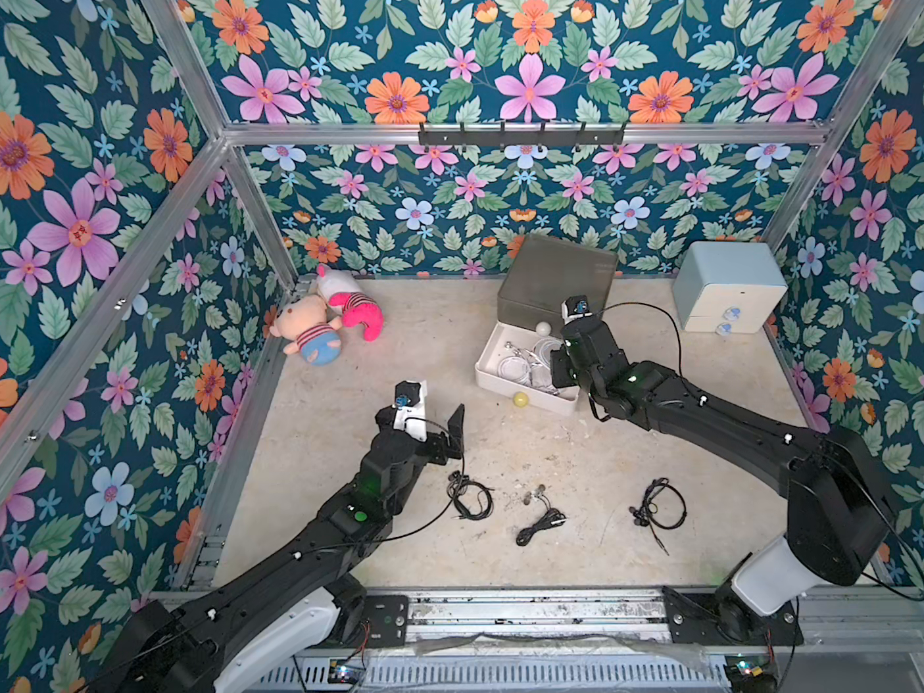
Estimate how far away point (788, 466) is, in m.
0.47
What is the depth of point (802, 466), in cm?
45.9
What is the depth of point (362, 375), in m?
1.05
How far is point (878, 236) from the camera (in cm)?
86.0
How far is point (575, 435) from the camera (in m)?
0.96
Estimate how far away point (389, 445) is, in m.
0.63
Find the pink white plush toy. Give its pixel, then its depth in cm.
(343, 293), 106.2 cm
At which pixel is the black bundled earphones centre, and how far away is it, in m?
(552, 516), 0.849 m
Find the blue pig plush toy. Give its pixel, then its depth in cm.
(302, 318), 105.2 cm
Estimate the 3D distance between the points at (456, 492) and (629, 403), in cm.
41.7
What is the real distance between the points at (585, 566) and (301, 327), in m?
0.73
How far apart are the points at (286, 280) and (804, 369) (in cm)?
125.6
